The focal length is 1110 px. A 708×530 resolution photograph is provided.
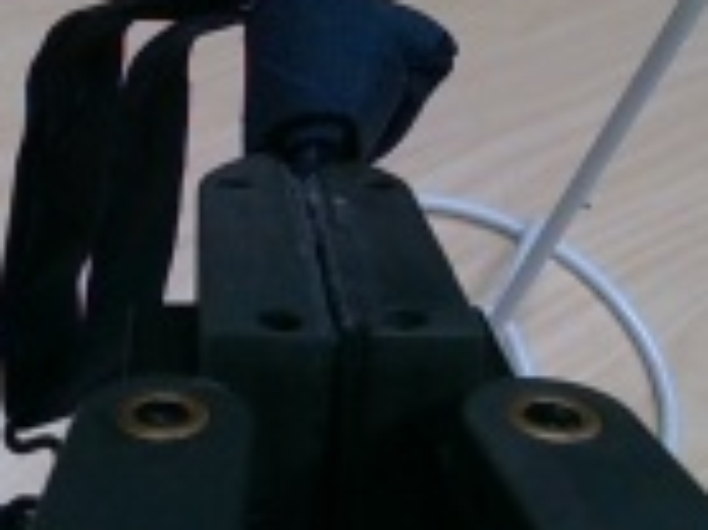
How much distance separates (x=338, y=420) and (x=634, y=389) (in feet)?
0.986

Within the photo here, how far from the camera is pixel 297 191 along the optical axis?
117 mm

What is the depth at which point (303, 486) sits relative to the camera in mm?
88

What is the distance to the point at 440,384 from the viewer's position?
0.087 metres

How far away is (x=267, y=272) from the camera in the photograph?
0.093 metres

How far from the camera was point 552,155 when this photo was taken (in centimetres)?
43.7

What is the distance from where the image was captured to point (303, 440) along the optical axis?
87mm

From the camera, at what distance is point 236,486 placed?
0.069m

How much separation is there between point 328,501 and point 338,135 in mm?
53

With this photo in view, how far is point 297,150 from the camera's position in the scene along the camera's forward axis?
0.425 ft

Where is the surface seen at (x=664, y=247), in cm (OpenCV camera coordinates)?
(11.1, -0.7, 42.0)

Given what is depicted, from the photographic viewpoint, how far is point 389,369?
0.280 ft

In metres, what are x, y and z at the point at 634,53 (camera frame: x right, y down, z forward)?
(0.119, -0.091, 0.494)

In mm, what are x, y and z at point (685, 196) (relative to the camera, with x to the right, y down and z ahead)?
(125, -27, 443)
